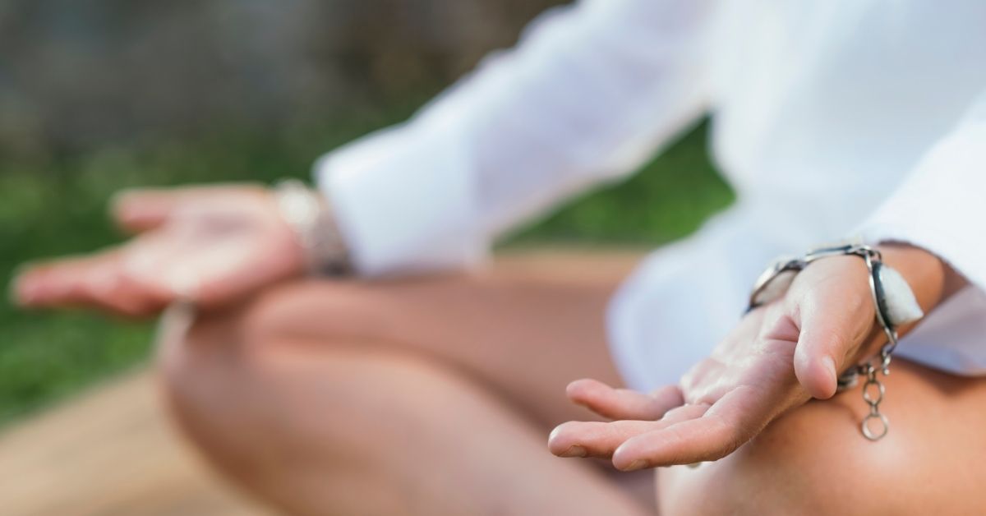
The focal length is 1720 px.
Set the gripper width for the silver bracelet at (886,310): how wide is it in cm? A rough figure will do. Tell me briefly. Somewhere near 7 centimetres.
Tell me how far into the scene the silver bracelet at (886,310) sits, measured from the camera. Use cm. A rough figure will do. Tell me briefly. The depth is 74 centimetres.
